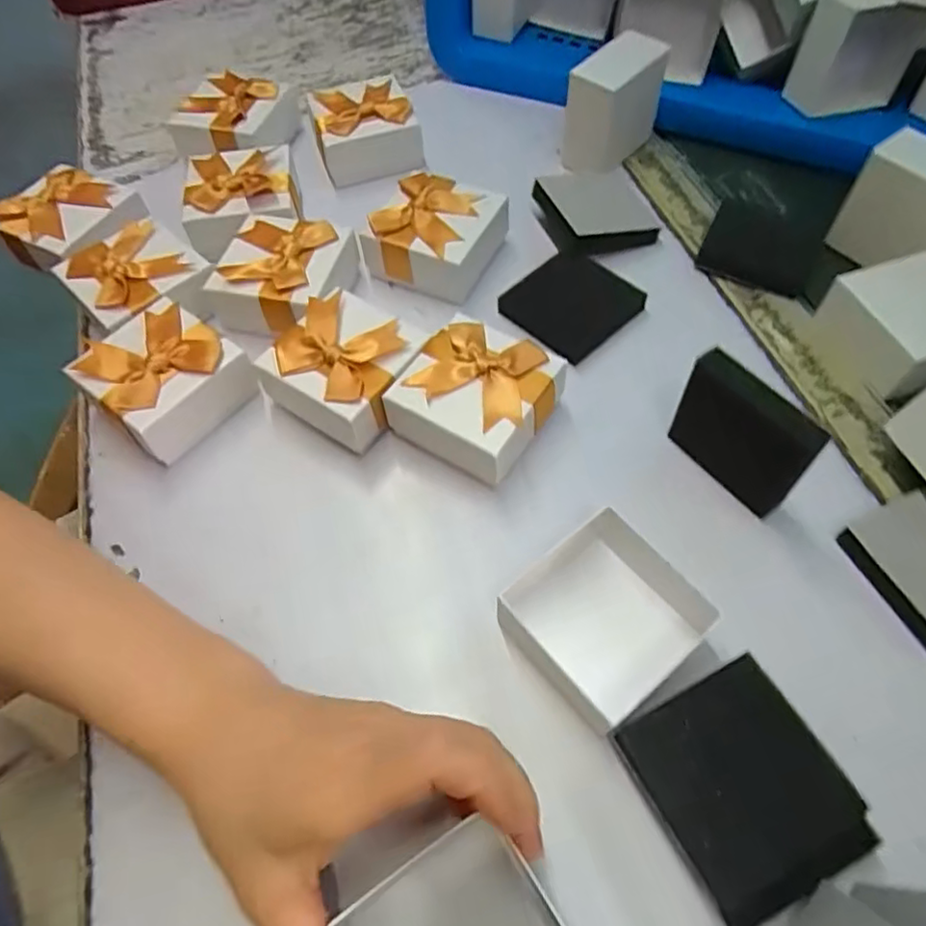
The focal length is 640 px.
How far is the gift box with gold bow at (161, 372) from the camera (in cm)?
35.8
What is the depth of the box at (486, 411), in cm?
34.2
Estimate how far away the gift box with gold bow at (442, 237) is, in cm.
40.7
